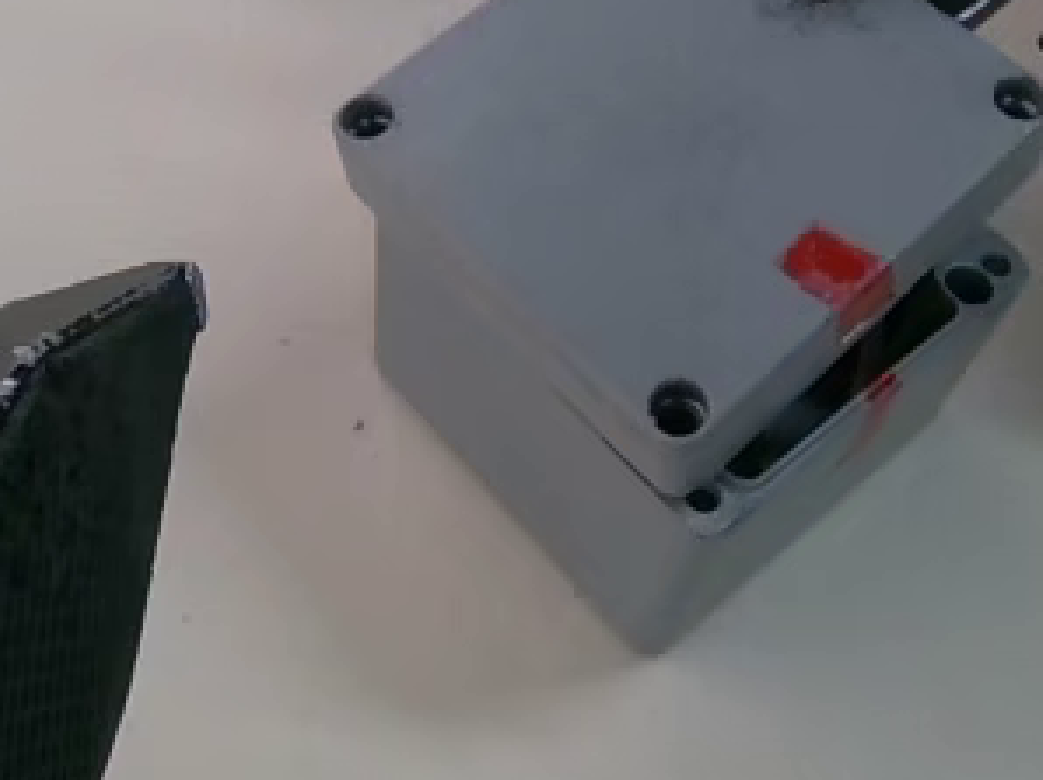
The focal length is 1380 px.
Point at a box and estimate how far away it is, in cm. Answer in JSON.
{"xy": [621, 456], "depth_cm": 17.4}
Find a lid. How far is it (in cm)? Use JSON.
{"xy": [694, 141], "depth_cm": 18.5}
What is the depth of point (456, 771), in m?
0.195
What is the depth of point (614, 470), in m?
0.180
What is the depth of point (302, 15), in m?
0.285
